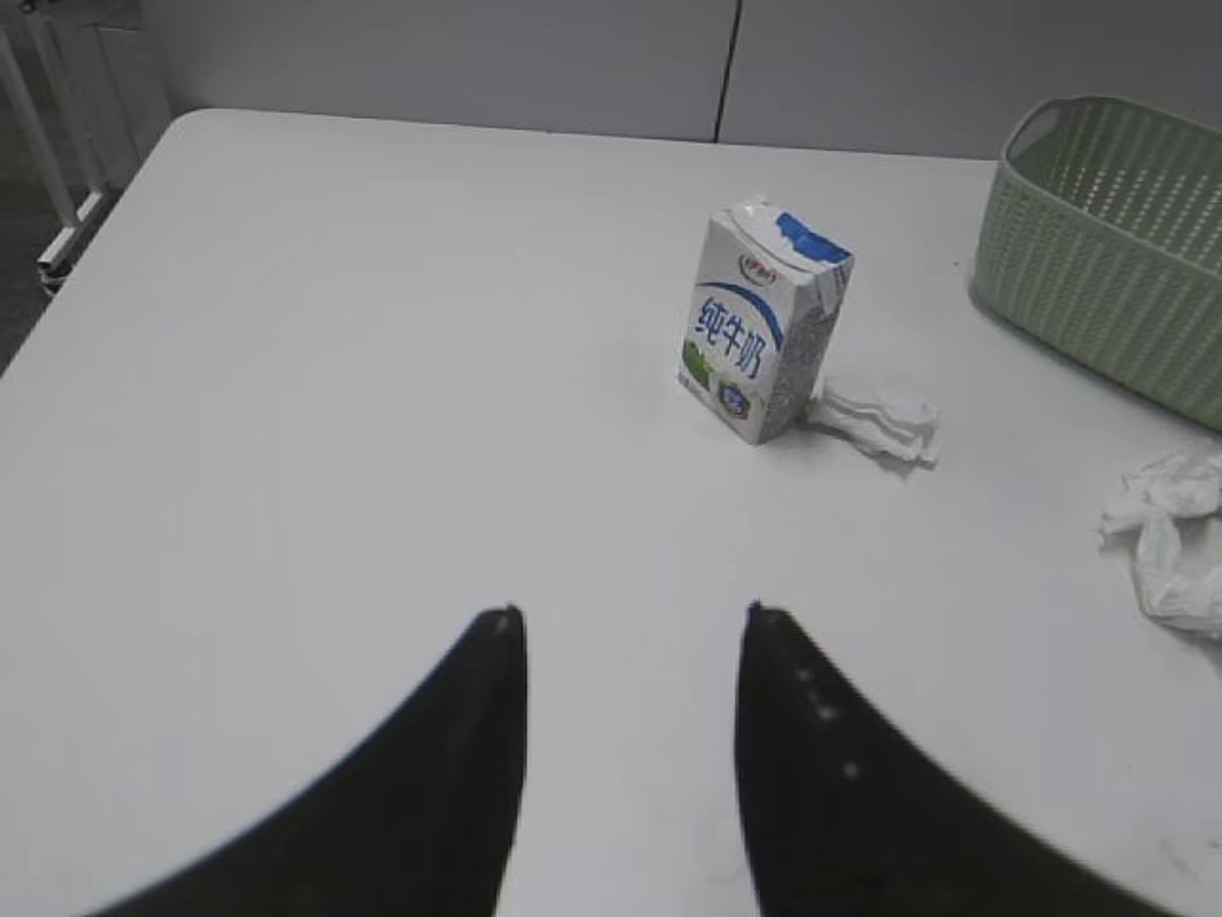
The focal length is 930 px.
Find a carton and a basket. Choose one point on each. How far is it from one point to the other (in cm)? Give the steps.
Carton: at (758, 325), depth ≈ 44.6 cm
Basket: at (1117, 249), depth ≈ 49.1 cm
Offset across the image ≈ 19.8 cm
Depth offset = 49.1 − 44.6 = 4.5 cm
Straight-line distance = √(offset across the image² + depth offset²) = √(19.8² + 4.5²) = 20.3 cm
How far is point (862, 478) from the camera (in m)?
0.48
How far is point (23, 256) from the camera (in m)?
1.62
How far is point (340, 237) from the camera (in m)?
0.59
